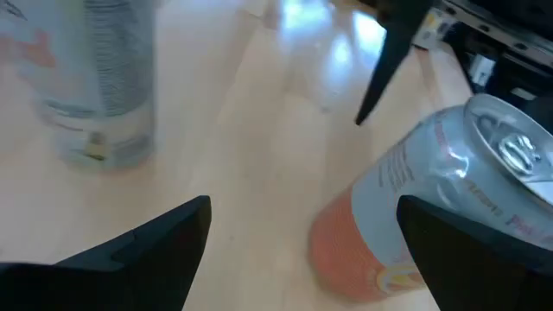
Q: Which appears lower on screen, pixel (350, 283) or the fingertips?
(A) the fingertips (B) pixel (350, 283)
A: B
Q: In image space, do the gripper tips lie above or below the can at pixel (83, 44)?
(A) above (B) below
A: B
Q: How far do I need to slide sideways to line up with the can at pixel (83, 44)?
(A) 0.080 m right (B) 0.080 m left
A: B
